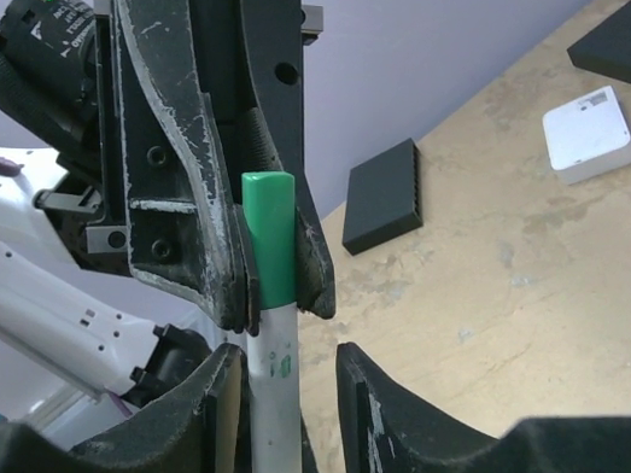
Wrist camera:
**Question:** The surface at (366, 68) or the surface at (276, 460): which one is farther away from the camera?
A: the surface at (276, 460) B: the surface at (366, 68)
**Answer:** B

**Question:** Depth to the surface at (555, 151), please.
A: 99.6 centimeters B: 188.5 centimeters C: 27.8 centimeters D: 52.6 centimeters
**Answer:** D

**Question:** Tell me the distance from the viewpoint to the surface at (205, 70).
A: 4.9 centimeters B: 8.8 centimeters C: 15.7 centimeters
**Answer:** C

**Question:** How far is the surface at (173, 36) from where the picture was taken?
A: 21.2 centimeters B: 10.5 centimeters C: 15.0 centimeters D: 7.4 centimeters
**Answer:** C

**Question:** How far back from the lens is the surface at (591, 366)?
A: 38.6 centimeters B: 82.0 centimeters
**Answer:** A

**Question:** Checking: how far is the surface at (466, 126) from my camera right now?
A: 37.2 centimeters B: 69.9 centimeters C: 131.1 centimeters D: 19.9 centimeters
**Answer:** B

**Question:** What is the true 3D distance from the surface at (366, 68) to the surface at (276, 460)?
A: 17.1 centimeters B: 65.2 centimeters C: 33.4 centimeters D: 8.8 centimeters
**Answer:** B

